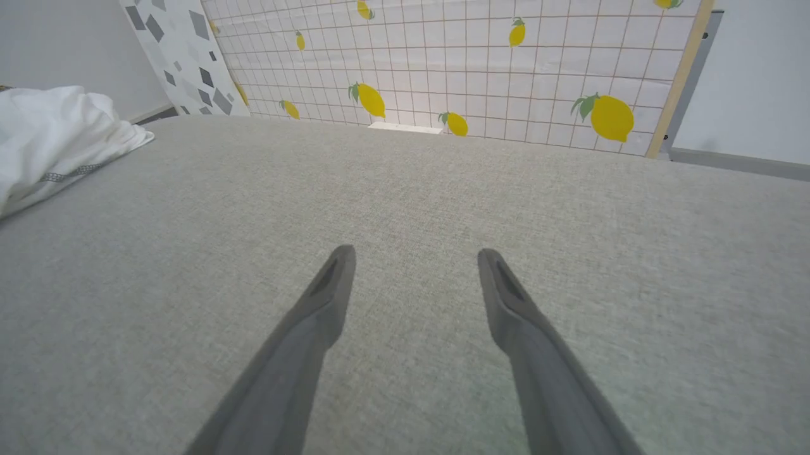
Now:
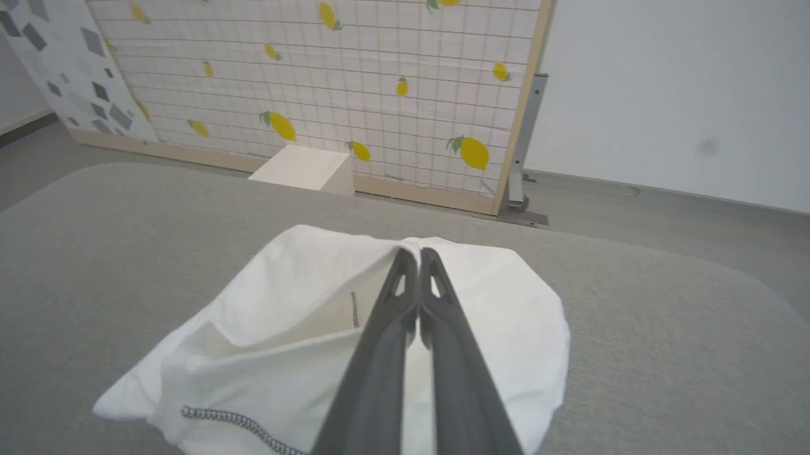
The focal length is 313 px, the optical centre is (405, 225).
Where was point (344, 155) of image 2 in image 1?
[437, 130]
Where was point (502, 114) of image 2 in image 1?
[660, 58]
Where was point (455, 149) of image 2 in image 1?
[584, 114]
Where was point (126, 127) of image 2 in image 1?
[227, 113]
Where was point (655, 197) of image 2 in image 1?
out of view
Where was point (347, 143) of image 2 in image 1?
[441, 115]
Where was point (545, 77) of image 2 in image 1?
[720, 14]
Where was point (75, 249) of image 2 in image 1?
[112, 180]
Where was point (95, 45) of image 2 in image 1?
[201, 28]
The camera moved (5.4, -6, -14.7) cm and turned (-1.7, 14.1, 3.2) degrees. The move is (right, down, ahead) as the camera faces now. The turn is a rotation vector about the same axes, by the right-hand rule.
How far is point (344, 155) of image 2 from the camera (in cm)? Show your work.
Same point in image 1: (437, 130)
Lens distortion: small
Without the rotation = (437, 130) rotated by (1.7, -14.1, -3.2) degrees = (354, 119)
Shift in y = 119 - 155 = -36 px
Pixels from centre = 119 - 225 = -106 px
Depth = (focal length * move down - pixels from centre * move ahead) / shift = (313 * (-6) - (-106) * (-14.7)) / (-36) = (-1878 - 1558.2) / (-36) = -3436.2 / (-36) = 95.4 cm
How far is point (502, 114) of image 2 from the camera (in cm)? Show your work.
Same point in image 1: (660, 58)
Lens distortion: too large to triangulate
Depth ~ 75.9 cm
